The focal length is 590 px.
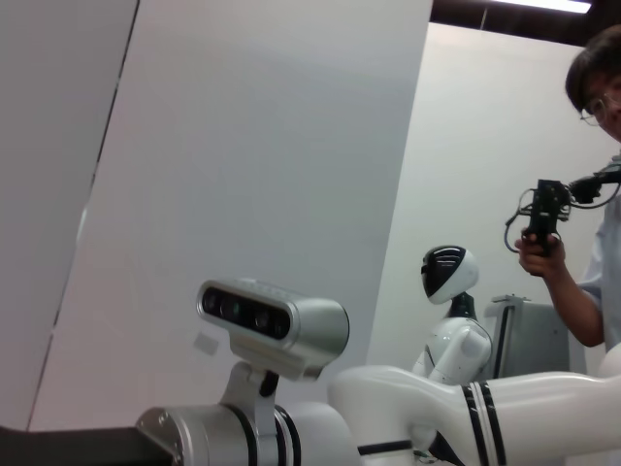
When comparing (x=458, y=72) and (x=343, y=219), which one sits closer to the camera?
(x=343, y=219)

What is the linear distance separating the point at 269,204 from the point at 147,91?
228 millimetres

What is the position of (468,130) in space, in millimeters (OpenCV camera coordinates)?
(826, -530, 2985)

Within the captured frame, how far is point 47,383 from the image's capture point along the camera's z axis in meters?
0.755

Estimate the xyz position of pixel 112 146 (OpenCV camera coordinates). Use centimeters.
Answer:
(-25.7, -12.0, 79.6)

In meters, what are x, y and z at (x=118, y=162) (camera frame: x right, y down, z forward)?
(-0.247, -0.098, 0.793)

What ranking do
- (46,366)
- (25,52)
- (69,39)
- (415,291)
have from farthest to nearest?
(415,291) → (46,366) → (69,39) → (25,52)

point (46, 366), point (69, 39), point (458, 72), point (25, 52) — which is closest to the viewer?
point (25, 52)

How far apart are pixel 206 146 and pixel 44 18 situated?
0.794ft

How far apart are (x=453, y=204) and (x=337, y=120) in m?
2.221

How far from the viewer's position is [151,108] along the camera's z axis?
2.630ft

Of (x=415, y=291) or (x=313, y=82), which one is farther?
(x=415, y=291)

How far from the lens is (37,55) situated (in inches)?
24.78

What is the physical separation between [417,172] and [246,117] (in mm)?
2232

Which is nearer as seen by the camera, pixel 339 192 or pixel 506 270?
pixel 339 192

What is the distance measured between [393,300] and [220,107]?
6.794 feet

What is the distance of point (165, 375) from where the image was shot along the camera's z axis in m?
0.749

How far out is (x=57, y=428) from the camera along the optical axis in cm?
74.7

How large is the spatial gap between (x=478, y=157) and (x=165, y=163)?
7.951ft

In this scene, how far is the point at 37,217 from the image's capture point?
2.246 feet

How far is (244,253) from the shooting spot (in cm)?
76.7

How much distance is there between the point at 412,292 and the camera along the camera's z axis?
2.760 m

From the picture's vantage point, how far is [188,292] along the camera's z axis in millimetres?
762
